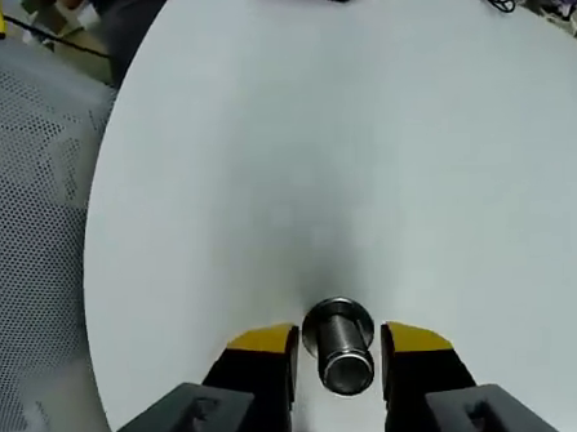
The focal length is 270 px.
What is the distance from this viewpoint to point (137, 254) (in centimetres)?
16.7

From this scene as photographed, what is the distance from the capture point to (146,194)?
17.1 cm

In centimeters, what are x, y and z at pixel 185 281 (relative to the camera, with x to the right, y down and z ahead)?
(-6.7, 4.2, 16.1)

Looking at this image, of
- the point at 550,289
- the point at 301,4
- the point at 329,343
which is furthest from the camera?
the point at 301,4

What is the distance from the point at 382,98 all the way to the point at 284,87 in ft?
0.220

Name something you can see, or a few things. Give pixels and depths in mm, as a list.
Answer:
- dark metal cylinder (340, 344): 86 mm

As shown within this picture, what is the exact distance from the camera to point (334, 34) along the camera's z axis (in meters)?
0.171

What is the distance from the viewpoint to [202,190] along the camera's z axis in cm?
16.6

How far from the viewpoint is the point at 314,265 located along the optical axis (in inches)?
6.09

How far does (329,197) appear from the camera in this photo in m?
0.158

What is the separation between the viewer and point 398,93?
16.1 cm

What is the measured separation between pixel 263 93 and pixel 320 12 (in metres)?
0.093

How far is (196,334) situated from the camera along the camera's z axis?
6.18 inches

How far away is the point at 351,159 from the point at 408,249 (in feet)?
0.213

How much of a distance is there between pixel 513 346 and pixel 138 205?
0.290 metres

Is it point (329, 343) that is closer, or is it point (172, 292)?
point (329, 343)

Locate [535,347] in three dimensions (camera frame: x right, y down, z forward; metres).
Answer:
(0.187, 0.111, 0.127)

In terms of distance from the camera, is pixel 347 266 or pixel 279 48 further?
pixel 279 48
